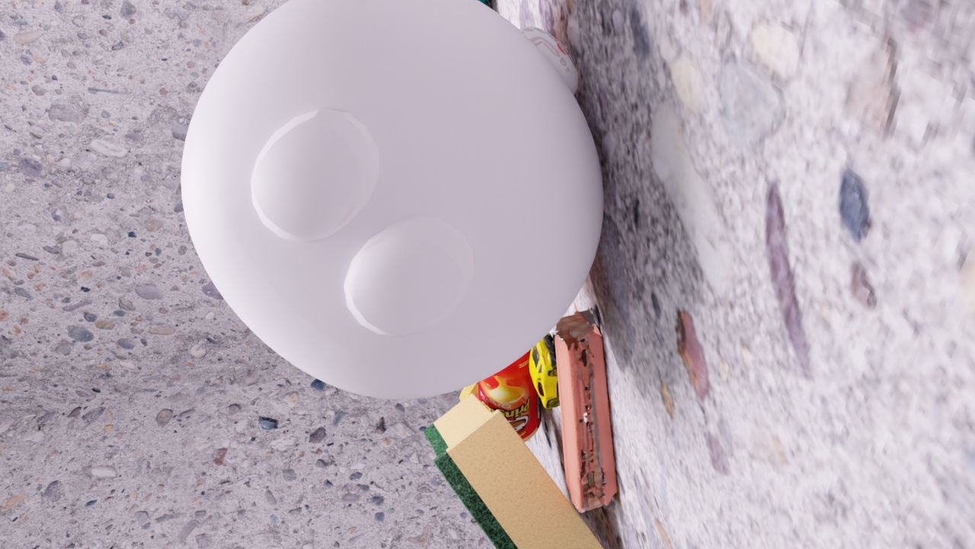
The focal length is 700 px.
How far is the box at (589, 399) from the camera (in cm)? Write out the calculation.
Opposite edges: (576, 311), (596, 509)
True size ≈ 16.5 cm
Size in pixels = √((596 − 576)² + (509 − 311)²) = 199 px
Depth = focal length × true size / size in pixels = 700 × 16.5 / 199 = 58.0 cm
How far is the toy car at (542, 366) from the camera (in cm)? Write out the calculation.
Opposite edges: (546, 334), (553, 408)
True size ≈ 7.9 cm
Size in pixels = √((553 − 546)² + (408 − 334)²) = 74 px
Depth = focal length × true size / size in pixels = 700 × 7.9 / 74 = 74.7 cm
